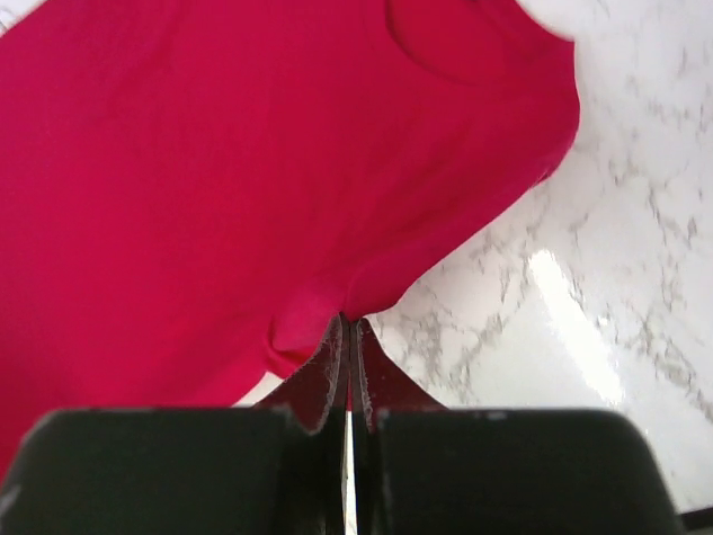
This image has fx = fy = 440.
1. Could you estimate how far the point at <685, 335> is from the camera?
0.283 m, roughly.
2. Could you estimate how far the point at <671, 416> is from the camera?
0.288 m, roughly.
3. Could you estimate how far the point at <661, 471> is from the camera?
0.292 m, roughly.
